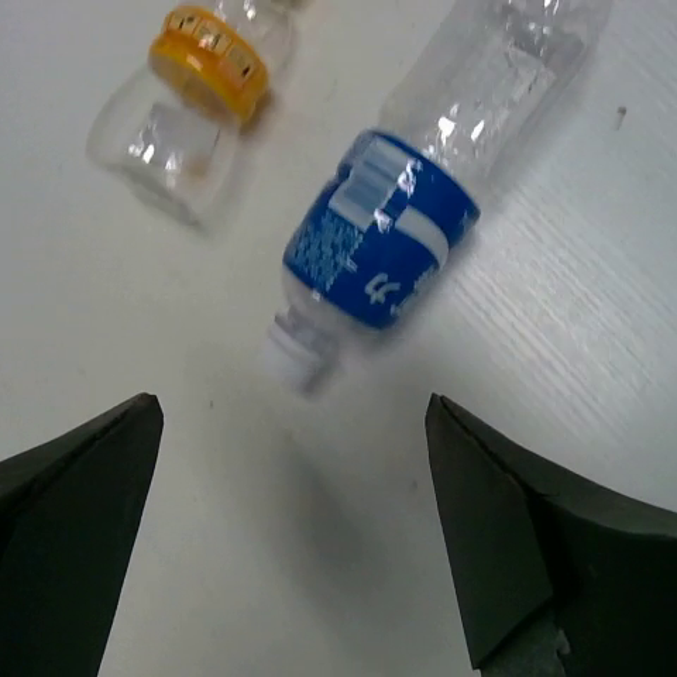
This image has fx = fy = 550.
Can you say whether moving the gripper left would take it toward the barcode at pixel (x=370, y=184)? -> nope
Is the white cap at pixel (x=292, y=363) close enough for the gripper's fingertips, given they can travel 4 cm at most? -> nope
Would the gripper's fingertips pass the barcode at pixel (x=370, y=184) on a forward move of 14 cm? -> yep
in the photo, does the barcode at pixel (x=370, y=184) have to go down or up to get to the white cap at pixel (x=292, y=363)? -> down
